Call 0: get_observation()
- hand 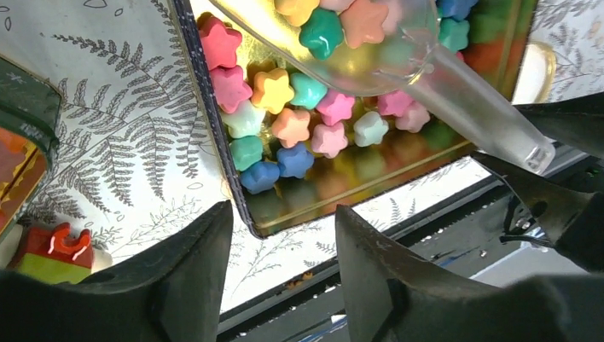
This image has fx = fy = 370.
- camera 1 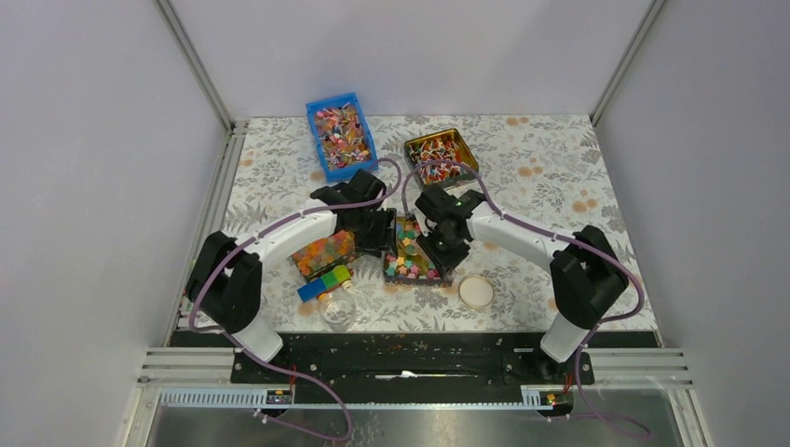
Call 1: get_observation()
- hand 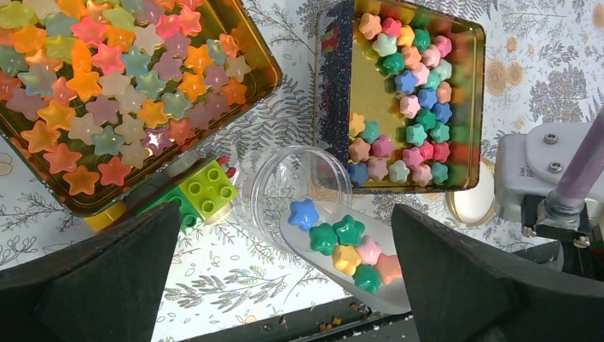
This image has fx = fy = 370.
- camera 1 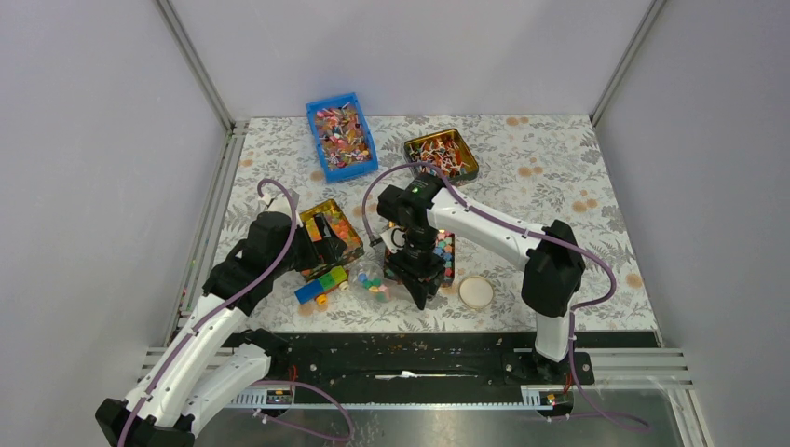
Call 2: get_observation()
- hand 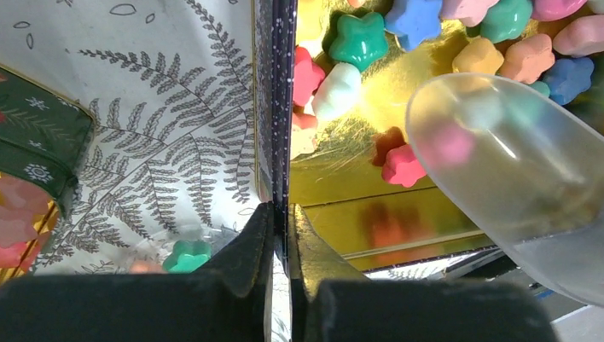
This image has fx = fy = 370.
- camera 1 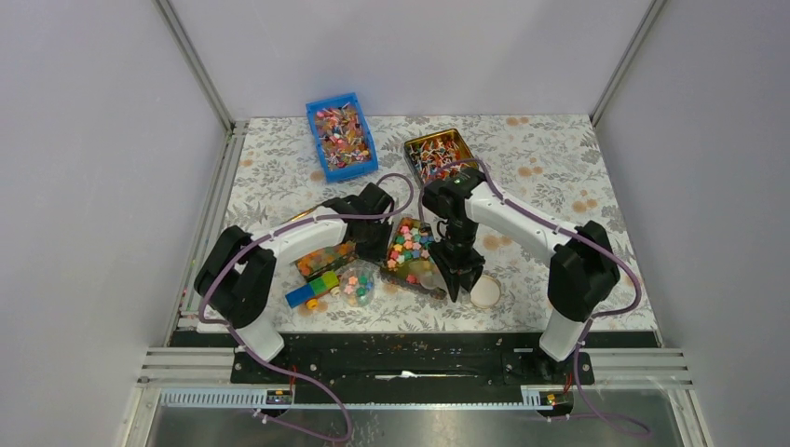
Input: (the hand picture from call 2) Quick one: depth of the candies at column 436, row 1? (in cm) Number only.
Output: 14.1
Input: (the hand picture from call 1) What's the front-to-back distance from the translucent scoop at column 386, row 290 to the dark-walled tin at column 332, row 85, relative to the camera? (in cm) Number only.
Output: 6.2
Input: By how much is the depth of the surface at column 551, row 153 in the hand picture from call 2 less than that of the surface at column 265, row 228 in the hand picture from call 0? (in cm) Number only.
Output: 4.8
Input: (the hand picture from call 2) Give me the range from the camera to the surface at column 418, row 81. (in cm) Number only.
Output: 17.1
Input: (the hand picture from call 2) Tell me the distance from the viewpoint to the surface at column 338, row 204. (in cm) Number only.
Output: 20.2
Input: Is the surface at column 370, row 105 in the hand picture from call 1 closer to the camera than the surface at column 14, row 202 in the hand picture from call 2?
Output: nope
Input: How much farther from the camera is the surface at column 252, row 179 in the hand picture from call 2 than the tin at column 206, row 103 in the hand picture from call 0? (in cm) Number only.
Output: 3.9
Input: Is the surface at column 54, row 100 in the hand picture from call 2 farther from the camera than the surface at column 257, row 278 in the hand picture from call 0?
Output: nope
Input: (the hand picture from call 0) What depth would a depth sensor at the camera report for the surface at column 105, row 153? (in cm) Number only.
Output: 18.6
